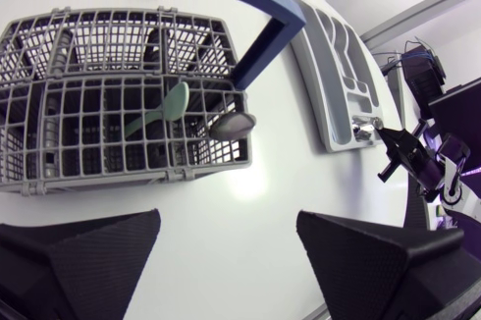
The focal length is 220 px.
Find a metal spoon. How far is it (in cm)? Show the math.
Pixel: (235, 122)
Opposite edges: (210, 126), (254, 126)
Span in pixels = 254 - 210 = 44 px
Physical span: about 3.1 cm
Distance = focal length * physical span / span in pixels = 220 * 3.1 / 44 = 15.5 cm
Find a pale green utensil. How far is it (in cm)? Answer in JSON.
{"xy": [177, 101], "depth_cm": 13.7}
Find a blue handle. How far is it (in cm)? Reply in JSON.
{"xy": [262, 49], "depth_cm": 14.0}
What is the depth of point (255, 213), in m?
0.300
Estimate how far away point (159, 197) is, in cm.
24.7
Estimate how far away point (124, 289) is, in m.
0.067
